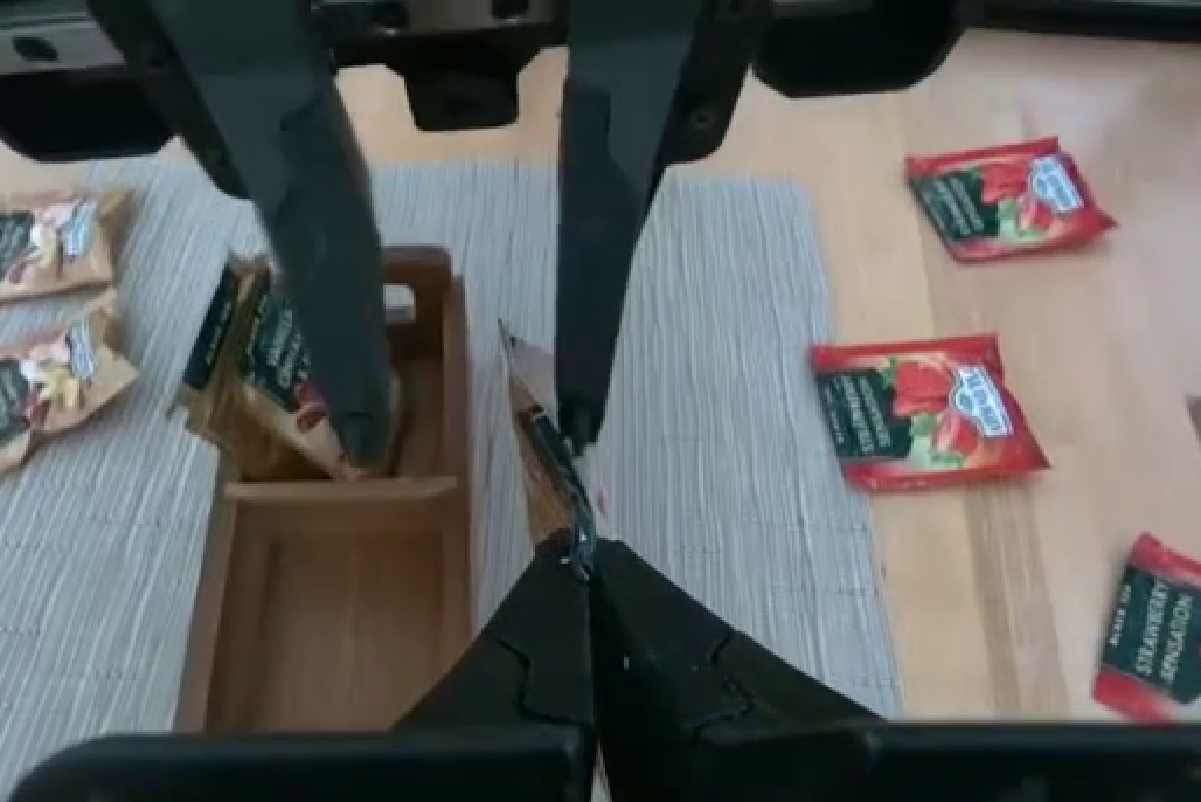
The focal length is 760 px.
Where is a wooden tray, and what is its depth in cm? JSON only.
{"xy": [335, 604], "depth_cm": 25.0}
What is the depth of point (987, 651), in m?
0.248
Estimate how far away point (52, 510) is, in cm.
28.1
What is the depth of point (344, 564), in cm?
25.7
